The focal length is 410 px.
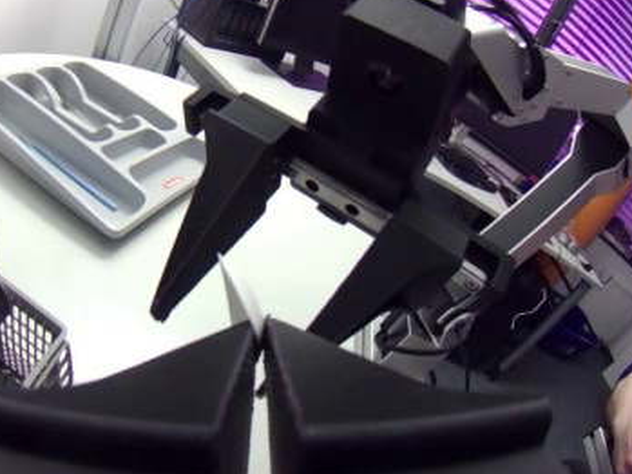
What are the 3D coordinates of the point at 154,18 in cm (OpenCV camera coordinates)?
(-63.2, -89.3, 140.6)

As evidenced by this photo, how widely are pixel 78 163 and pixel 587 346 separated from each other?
3.106 m

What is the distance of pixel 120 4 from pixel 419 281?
3.084 ft

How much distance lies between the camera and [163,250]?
18.18 inches

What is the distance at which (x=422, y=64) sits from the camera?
0.123 meters

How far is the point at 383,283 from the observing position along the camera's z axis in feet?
0.464

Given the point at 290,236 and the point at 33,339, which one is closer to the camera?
the point at 33,339

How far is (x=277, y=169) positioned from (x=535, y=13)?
258.2 cm

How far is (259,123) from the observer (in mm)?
154

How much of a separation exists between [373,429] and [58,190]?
1.530ft

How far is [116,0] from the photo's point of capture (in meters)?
0.740

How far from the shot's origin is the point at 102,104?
0.630 metres

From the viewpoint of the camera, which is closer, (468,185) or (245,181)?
(245,181)

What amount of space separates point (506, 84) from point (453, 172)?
4.358ft

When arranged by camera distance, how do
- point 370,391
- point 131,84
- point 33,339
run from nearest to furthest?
point 370,391 < point 33,339 < point 131,84

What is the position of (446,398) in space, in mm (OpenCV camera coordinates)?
(17, 21, 49)

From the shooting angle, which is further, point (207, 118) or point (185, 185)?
point (185, 185)

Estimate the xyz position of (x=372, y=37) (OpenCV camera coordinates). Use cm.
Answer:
(2.1, -6.7, 12.6)

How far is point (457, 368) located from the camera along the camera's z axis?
1.866 m

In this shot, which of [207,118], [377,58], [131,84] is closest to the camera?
[377,58]

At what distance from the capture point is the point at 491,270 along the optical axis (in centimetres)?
15.6

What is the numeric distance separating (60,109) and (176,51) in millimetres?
904

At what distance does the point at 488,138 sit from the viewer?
5.833 feet
